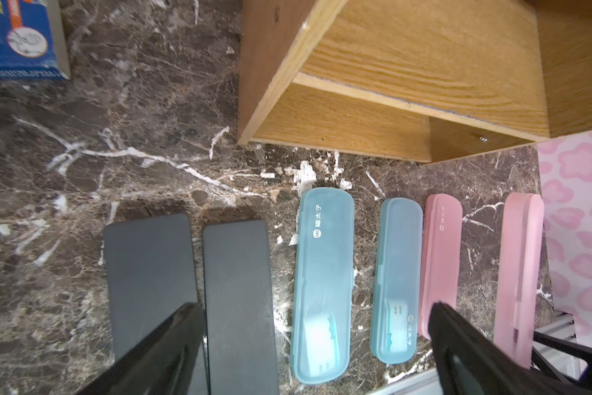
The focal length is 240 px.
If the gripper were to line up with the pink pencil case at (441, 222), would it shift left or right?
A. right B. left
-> A
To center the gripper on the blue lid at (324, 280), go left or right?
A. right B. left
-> A
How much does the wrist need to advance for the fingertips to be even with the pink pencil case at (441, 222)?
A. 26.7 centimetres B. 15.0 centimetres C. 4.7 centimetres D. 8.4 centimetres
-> A
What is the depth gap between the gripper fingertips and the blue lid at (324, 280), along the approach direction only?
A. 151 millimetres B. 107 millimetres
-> A
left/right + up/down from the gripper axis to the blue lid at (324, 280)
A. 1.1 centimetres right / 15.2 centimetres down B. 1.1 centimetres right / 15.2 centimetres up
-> A
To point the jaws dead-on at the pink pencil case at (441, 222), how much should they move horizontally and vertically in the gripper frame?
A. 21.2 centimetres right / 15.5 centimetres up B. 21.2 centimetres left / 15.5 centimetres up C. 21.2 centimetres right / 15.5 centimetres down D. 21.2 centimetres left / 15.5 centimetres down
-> C
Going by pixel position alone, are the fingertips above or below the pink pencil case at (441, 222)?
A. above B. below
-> B
